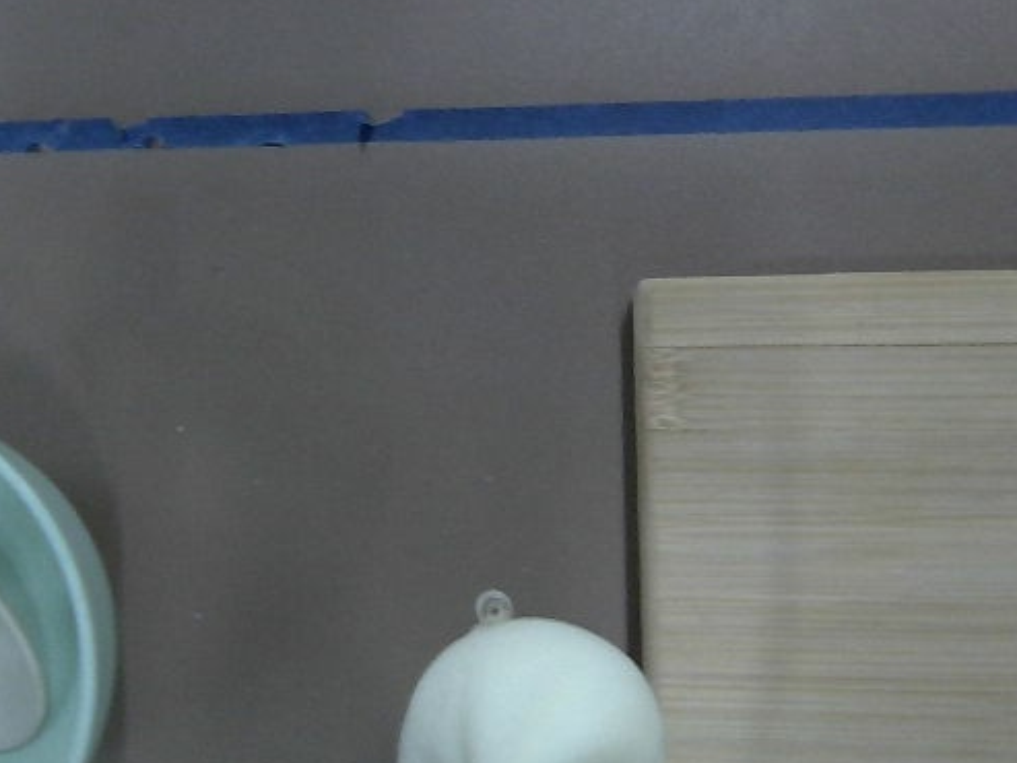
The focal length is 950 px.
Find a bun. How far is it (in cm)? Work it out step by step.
Position in the image: (533, 728)
Edges: (405, 716), (661, 716)
Size in pixels = 661 - 405 = 256 px
Actual size ≈ 4.5 cm
Distance from the camera = focal length * actual size / size in pixels = 950 * 4.5 / 256 = 16.7 cm
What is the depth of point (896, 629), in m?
0.261
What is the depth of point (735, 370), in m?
0.270
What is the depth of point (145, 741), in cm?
29.3
